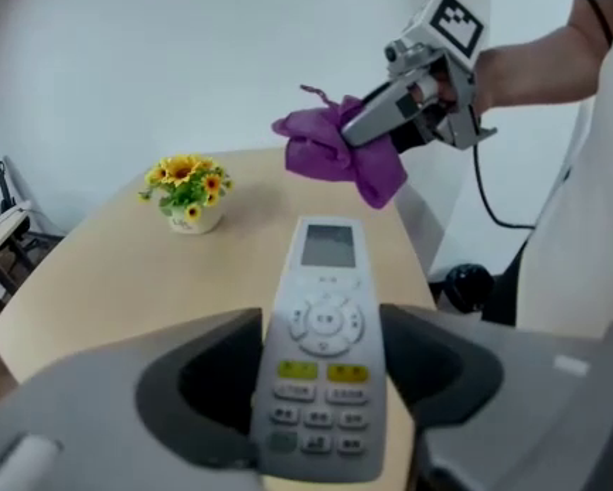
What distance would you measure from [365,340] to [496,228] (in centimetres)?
97.8

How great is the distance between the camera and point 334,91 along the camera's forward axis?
0.652m

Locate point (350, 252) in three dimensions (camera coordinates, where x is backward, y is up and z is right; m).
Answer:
(-0.135, -0.005, 0.028)

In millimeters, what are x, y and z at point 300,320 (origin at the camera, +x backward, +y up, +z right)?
(-113, -40, -3)

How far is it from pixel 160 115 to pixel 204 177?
773 mm

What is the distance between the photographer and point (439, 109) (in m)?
0.176

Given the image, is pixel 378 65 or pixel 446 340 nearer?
pixel 446 340

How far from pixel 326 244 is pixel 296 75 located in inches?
30.58

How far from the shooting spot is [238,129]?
0.777 meters

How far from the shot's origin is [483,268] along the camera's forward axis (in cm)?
79.4

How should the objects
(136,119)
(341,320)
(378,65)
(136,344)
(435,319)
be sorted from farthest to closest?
(136,119) → (378,65) → (341,320) → (435,319) → (136,344)

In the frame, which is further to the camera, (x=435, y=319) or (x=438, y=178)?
(x=438, y=178)

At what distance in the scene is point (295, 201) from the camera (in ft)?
1.680

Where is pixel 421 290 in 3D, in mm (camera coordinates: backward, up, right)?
(-302, -72, 170)

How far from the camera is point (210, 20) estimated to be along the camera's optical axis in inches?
18.45

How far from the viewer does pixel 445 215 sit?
74.9cm

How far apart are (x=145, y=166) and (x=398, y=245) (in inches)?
48.74

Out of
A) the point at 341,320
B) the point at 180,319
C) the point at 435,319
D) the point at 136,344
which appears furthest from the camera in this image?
the point at 180,319

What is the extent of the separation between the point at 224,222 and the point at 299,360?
16.81 inches

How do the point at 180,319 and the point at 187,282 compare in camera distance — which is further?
the point at 187,282

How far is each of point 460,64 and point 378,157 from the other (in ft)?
0.385

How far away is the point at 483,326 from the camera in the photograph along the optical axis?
7.4 centimetres

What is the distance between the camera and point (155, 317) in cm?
30.3
